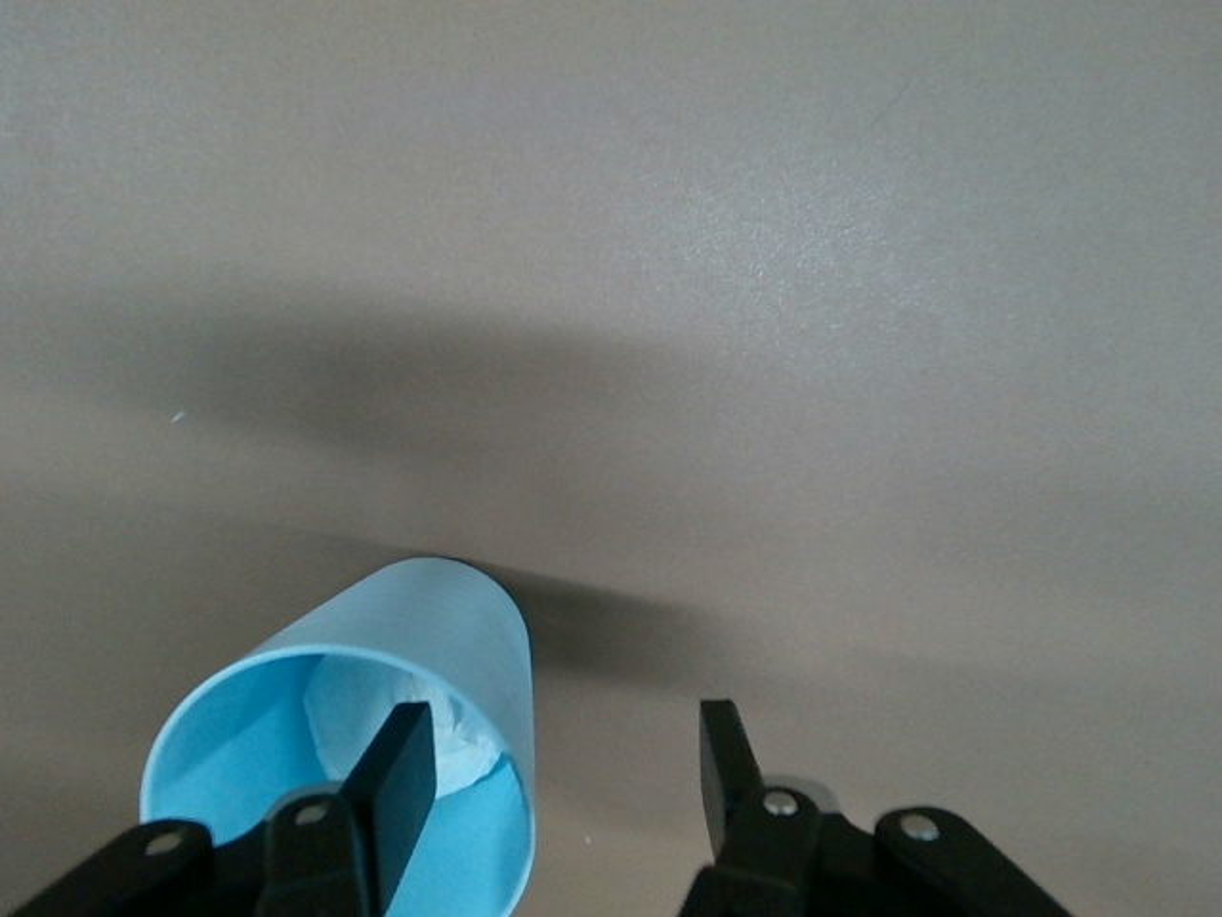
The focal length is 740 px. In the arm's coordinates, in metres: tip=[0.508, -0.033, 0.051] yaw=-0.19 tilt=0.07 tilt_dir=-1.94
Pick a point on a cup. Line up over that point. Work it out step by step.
Cup: at (474, 644)
Going straight down, the gripper lands at: (579, 626)
Offset right in the image ~ -0.021 m
Offset up in the image ~ 0.018 m (as if seen from straight overhead; perspective puts the point's pixel below the landing spot)
Image right, in the arm's axes = (cos(yaw), sin(yaw)) = (cos(-0.19), sin(-0.19)) = (0.982, -0.189)
Image up, in the arm's axes = (-sin(yaw), cos(yaw)) = (0.189, 0.982)
Move = offset right * image right + offset up * image up = -0.021 * (0.982, -0.189) + 0.018 * (0.189, 0.982) = (-0.017, 0.022) m
New position = tip + move = (0.508, -0.033) + (-0.017, 0.022) = (0.491, -0.011) m
Distance to move = sqrt((-0.017)**2 + 0.022**2) = 0.028 m
Lined up before moving (within 0.02 m)? 0.028 >= 0.02, so no
